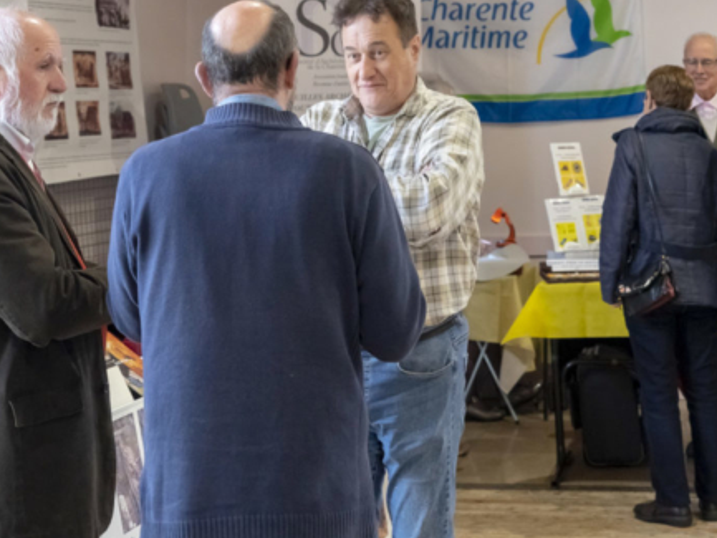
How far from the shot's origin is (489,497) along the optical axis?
13.6 ft

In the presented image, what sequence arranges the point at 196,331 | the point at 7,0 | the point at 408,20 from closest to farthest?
1. the point at 196,331
2. the point at 408,20
3. the point at 7,0

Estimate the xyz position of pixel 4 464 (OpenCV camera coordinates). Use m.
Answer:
(-0.58, 0.32, 1.76)

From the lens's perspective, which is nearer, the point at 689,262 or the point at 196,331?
the point at 196,331

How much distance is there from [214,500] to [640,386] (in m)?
2.83

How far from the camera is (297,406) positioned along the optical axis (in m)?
1.43

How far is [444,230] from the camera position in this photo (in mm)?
2000

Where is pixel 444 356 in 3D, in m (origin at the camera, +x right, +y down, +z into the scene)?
(0.17, 0.17, 2.12)

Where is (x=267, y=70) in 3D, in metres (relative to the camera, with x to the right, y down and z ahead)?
(-0.13, -0.28, 1.49)

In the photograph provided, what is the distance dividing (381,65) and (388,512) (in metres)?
1.00

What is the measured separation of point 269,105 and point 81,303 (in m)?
0.55

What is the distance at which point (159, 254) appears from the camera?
146cm

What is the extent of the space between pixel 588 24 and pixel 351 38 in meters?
3.91

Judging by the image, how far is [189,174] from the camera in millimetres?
1439

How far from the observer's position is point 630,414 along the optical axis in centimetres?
430

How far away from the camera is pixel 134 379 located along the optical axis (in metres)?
2.69

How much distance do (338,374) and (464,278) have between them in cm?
73

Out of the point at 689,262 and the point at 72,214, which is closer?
the point at 689,262

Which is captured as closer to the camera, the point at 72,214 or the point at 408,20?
the point at 408,20

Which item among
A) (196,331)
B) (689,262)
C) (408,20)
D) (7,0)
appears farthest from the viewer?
(7,0)

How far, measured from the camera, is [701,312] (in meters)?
3.66

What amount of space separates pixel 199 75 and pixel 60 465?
727 mm

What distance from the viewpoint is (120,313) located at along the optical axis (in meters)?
1.61
